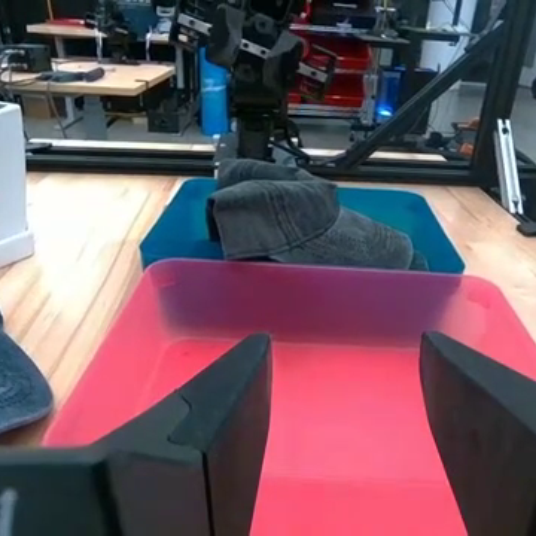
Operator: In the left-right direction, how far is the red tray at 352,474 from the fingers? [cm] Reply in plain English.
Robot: 1.7 cm right, more or less.
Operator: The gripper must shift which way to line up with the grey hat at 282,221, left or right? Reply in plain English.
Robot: I'd say left.
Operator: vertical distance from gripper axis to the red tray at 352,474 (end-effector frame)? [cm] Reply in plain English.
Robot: Go 14.9 cm down.
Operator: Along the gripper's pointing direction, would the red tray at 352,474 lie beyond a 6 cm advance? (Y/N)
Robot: Y
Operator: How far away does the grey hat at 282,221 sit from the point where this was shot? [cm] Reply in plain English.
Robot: Around 35.6 cm.
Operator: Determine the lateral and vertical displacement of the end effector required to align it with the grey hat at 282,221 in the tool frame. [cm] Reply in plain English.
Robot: It's 2.8 cm left and 3.1 cm down in the gripper's frame.
